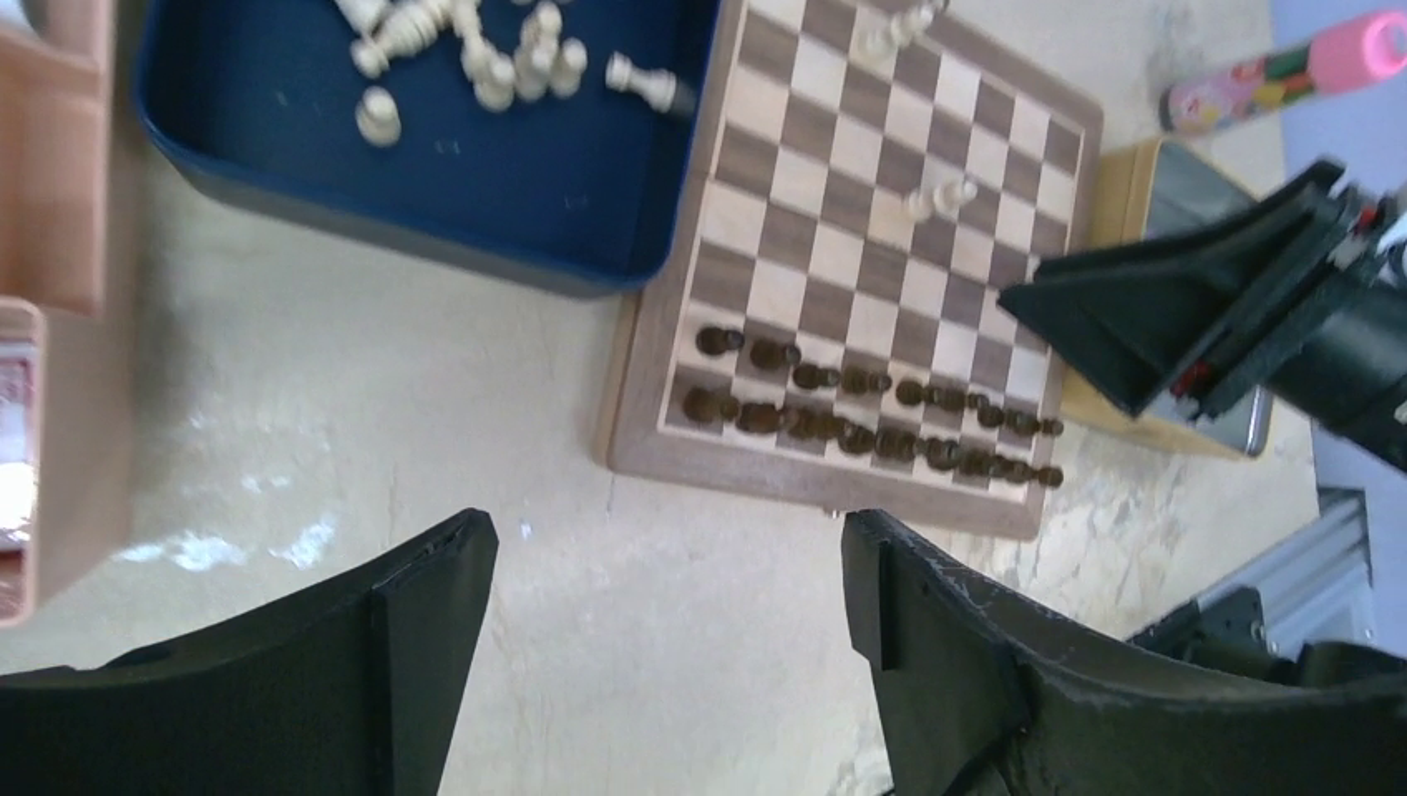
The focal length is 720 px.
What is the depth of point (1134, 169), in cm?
45.0
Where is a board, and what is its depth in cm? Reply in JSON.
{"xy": [803, 266], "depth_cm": 36.3}
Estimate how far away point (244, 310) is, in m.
0.277
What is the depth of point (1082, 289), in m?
0.304
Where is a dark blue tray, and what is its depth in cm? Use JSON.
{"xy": [525, 194], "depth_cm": 32.2}
